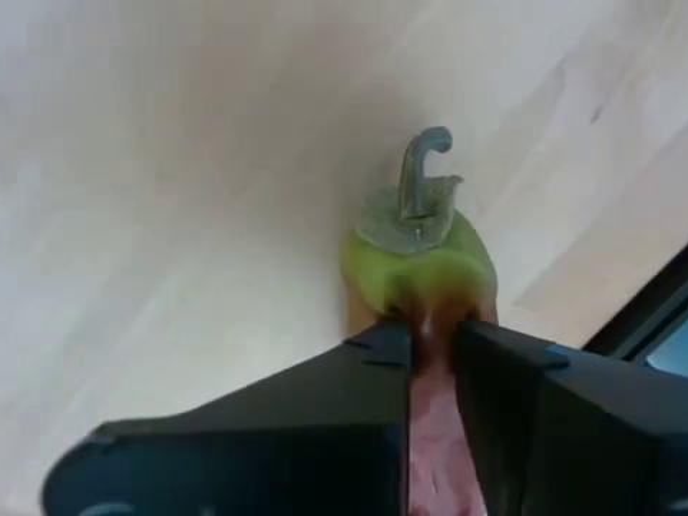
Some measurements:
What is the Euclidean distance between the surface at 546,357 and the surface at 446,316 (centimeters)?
That's roughly 4 cm.

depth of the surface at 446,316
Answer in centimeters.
Close to 10 cm.

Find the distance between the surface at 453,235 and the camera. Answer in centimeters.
Around 10 cm.

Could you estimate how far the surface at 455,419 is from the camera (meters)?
About 0.11 m.

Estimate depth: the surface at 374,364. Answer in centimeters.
Somewhere near 7 cm.

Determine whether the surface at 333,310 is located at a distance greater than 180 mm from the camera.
No

